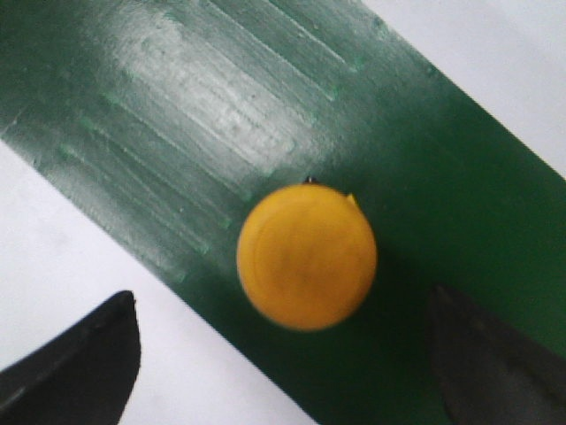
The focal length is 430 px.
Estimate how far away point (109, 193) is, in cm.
19.3
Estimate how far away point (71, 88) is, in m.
0.192
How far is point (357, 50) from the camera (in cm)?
18.5
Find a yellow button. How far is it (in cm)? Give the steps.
Location: (307, 250)
Opposite edges: (283, 187), (329, 325)
Apparent size = sqrt((329 - 283)^2 + (325 - 187)^2) = 145 px
Actual size: about 4.1 cm
Distance from the camera = focal length * actual size / apparent size = 430 * 4.1 / 145 = 12.2 cm
